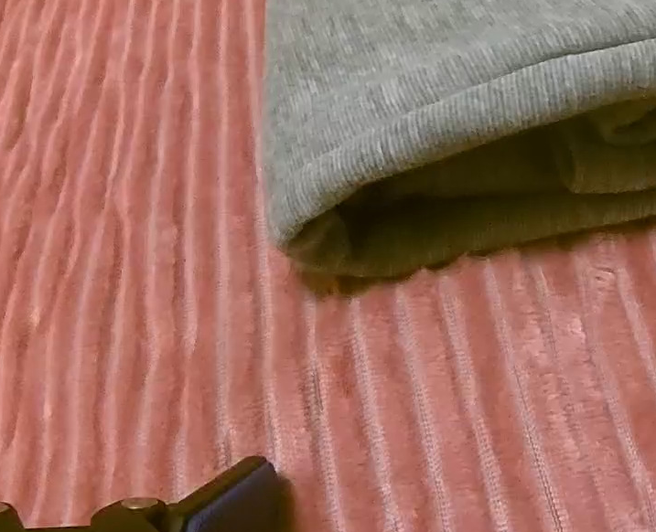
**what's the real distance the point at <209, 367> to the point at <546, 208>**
~103 millimetres

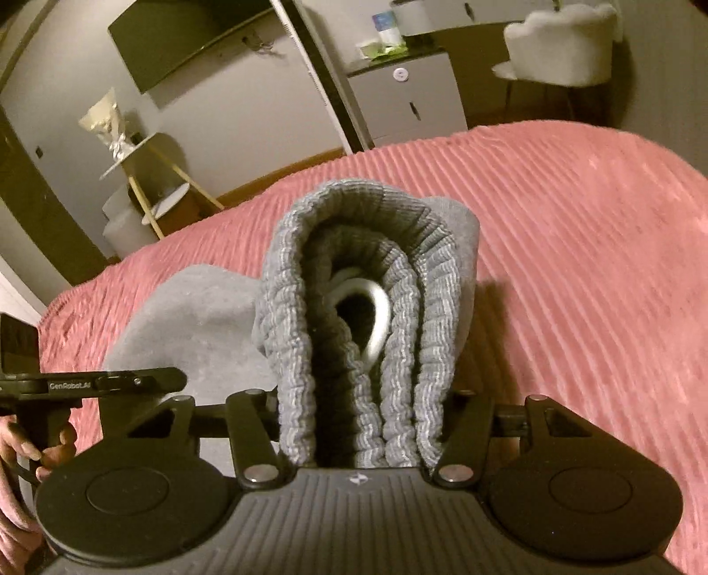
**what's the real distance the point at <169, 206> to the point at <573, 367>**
~2058 millimetres

